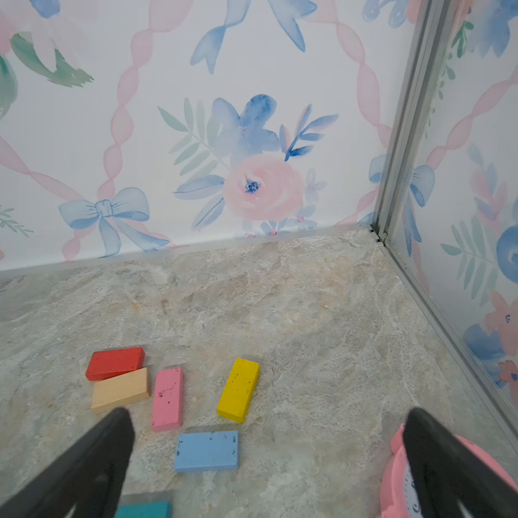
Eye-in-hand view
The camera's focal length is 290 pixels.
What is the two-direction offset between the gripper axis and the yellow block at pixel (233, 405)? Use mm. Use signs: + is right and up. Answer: [-42, -181]
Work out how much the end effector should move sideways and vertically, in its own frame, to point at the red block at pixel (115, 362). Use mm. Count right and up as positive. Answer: [-190, -173]
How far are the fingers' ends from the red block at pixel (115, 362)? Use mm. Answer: 324
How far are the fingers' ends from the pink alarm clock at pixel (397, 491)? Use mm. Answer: 214
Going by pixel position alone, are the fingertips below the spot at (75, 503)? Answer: no
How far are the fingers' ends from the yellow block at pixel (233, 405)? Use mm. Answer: 239
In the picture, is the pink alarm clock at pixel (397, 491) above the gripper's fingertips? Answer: no
